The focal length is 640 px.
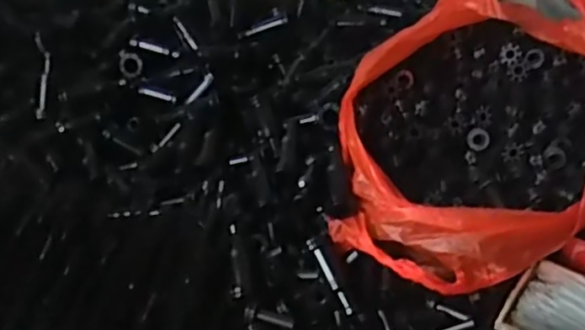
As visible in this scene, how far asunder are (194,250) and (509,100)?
287 mm

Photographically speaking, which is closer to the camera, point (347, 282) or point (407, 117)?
point (347, 282)

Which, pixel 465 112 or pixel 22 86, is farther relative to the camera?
pixel 22 86

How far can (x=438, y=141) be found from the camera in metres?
0.548

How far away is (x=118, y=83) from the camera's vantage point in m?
0.687

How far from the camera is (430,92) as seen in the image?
567mm

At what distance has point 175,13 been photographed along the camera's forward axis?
2.369ft

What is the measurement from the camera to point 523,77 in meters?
0.537

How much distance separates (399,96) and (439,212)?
0.416 feet

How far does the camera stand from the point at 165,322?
0.464 meters

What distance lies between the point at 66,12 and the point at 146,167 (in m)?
0.236

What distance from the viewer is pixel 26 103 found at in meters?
0.689

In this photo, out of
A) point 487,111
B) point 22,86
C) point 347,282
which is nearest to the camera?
point 347,282

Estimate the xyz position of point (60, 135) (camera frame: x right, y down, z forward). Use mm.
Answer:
(-221, -27, 646)

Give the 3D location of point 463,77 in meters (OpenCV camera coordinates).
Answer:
(0.153, -0.078, 0.572)

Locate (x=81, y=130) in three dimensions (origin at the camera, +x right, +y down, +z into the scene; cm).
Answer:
(-20.5, -3.2, 65.5)

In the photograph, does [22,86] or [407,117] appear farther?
[22,86]

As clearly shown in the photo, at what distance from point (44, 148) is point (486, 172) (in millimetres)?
414

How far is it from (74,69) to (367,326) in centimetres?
41.1

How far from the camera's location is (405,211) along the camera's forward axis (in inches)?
19.33

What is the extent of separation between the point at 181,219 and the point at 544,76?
323mm

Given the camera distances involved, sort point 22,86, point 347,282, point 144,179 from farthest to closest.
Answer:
point 22,86 → point 144,179 → point 347,282

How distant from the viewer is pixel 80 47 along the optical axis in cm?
71.0
